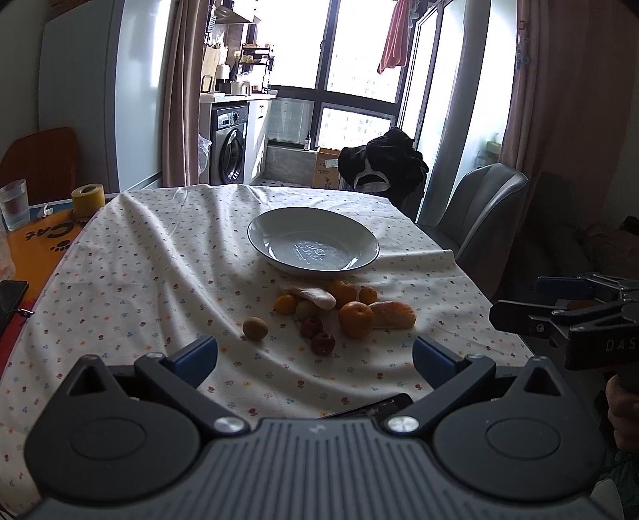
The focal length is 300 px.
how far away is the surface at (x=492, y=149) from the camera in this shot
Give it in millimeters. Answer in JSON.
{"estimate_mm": 1247}
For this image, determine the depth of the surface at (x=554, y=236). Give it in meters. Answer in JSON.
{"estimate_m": 1.136}
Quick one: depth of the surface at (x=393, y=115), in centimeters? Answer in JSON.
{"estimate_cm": 263.6}
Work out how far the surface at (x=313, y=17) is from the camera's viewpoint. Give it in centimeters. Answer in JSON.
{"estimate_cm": 218.7}
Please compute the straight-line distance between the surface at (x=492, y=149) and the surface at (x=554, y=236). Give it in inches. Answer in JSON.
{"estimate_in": 21.6}
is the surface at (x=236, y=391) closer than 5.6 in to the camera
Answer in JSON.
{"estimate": false}
